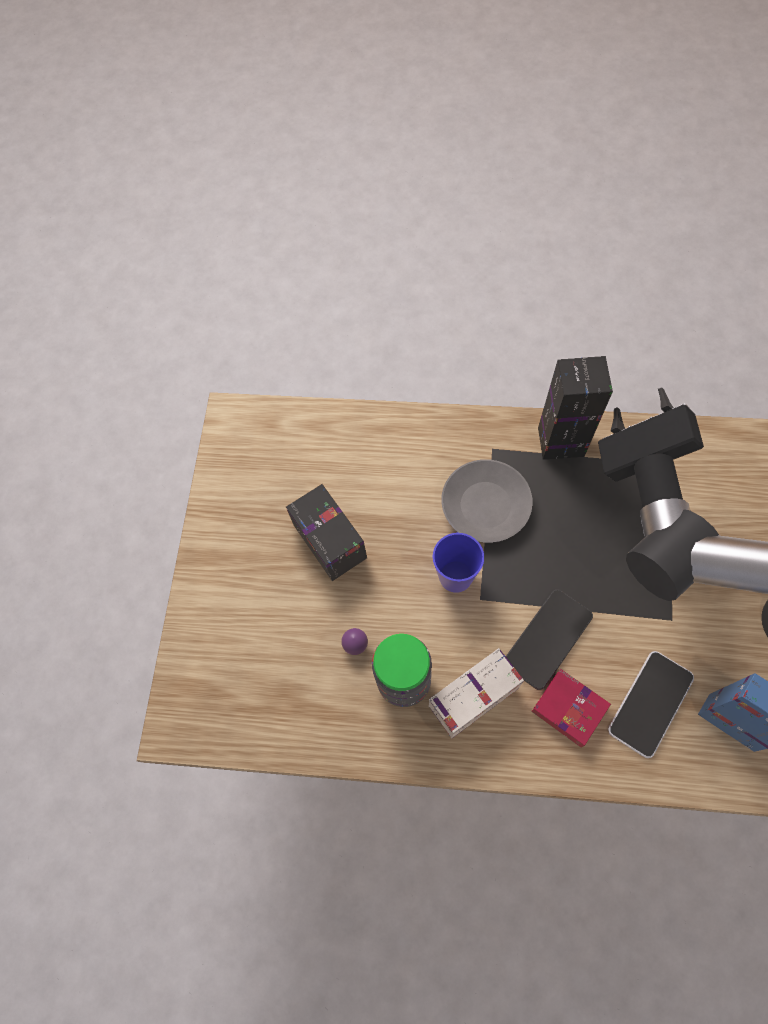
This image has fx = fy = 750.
**Give me the range from the camera to the jar located at <402, 669>. Answer in cm. Return JSON.**
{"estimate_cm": 105.9}

**Looking at the box located at <574, 406>, how wide is it, in cm? Return JSON.**
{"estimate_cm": 9.1}

**How wide does the hand have to open to take the jar located at <402, 669>, in cm? Return JSON.**
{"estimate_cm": 8.3}

**how wide the phone located at <651, 704> is, in cm? Return JSON.**
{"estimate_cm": 7.5}

**depth from camera for the box located at <574, 406>
Answer in cm. Return JSON.**
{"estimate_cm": 117.0}

**What's your best estimate of how long the phone located at <651, 704> is, in cm? Return JSON.**
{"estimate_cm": 15.2}

